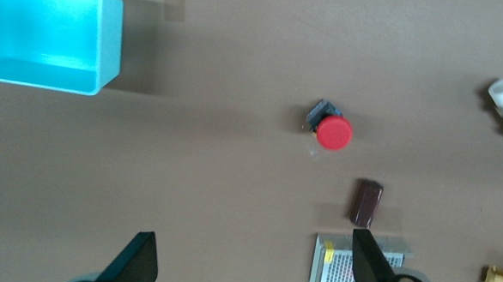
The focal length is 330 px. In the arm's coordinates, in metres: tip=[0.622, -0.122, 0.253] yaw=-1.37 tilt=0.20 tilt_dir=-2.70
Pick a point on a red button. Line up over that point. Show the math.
Red button: at (333, 134)
Where the gripper would land: (258, 103)
Gap right in the picture ≈ 0.078 m
Gap up in the picture ≈ -0.016 m
Picture right, in the arm's axes = (cos(yaw), sin(yaw)) = (cos(-1.37), sin(-1.37)) = (0.199, -0.980)
Picture up, in the arm's axes = (-sin(yaw), cos(yaw)) = (0.980, 0.199)
Move = gap right · picture right + gap up · picture up = 0.078 · (0.199, -0.980) + (-0.016) · (0.980, 0.199) = (0.000, -0.080) m
New position = tip + move = (0.622, -0.122) + (0.000, -0.080) = (0.622, -0.202) m
Length of the move = √(0.000² + (-0.080)²) = 0.080 m
Lined up before the move (within 0.02 m)? 0.080 ≥ 0.02, so no
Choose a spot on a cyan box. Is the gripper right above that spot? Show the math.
Cyan box: at (51, 32)
Where the gripper would land: (258, 103)
Gap right in the picture ≈ -0.235 m
Gap up in the picture ≈ 0.094 m
Picture right, in the arm's axes = (cos(yaw), sin(yaw)) = (cos(-1.37), sin(-1.37)) = (0.199, -0.980)
Picture up, in the arm's axes = (-sin(yaw), cos(yaw)) = (0.980, 0.199)
Move = gap right · picture right + gap up · picture up = -0.235 · (0.199, -0.980) + 0.094 · (0.980, 0.199) = (0.045, 0.249) m
New position = tip + move = (0.622, -0.122) + (0.045, 0.249) = (0.667, 0.127) m
Length of the move = √(0.045² + 0.249²) = 0.253 m
Lined up (within 0.02 m)? 0.253 ≥ 0.02, so no
